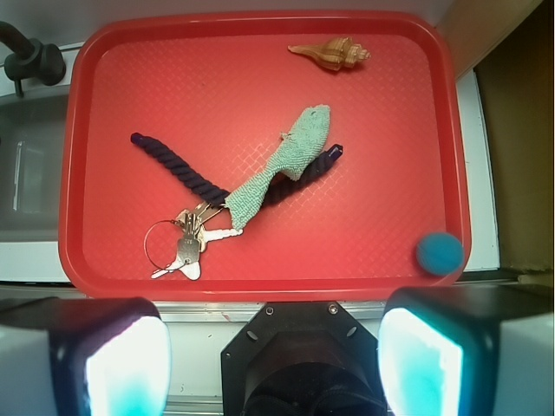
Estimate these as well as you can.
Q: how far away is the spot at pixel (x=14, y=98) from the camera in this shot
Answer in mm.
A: 315 millimetres
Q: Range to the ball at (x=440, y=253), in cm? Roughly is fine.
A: 26 centimetres
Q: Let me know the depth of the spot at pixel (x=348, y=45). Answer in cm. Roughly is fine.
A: 29 centimetres
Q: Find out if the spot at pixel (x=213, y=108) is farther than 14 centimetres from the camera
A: yes
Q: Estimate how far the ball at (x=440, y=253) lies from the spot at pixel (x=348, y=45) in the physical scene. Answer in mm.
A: 228 millimetres
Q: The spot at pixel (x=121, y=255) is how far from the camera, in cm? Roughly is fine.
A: 29 centimetres
